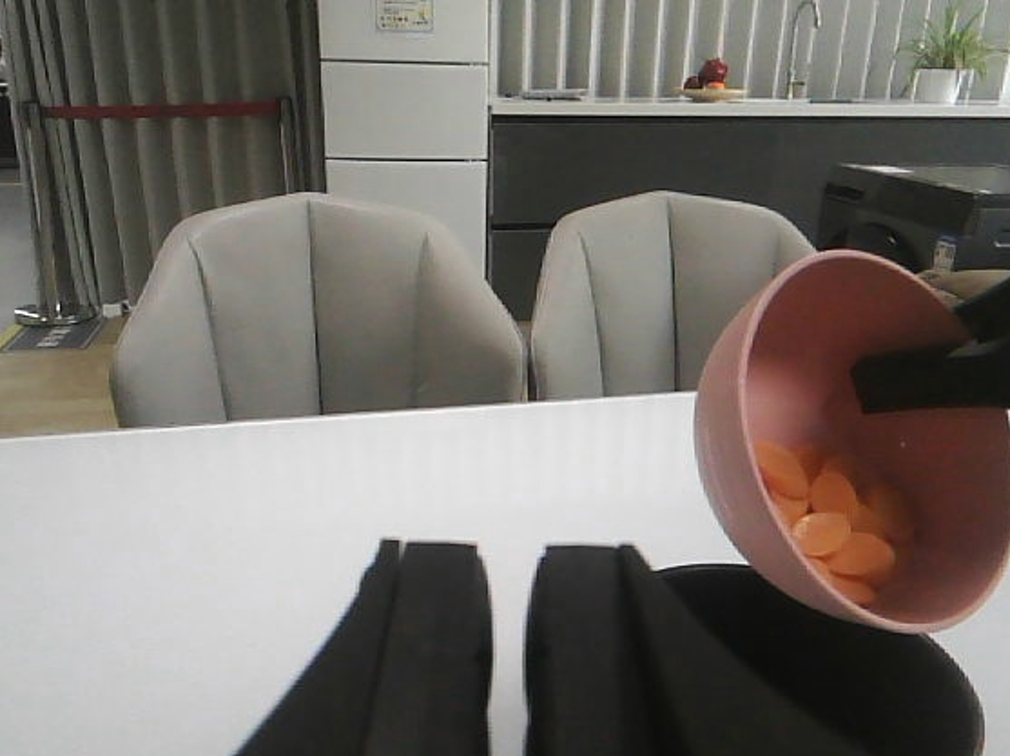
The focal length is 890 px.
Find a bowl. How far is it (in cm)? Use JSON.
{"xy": [775, 381], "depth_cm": 34.7}
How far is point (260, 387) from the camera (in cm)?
110.2
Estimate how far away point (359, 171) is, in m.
3.10
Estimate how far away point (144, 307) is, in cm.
101.0
